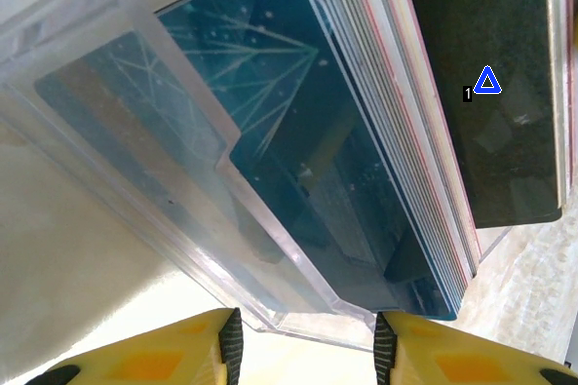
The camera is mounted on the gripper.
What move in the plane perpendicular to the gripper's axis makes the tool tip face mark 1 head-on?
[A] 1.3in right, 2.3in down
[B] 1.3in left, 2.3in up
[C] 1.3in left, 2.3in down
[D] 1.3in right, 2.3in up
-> D
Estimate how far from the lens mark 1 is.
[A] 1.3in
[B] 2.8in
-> B
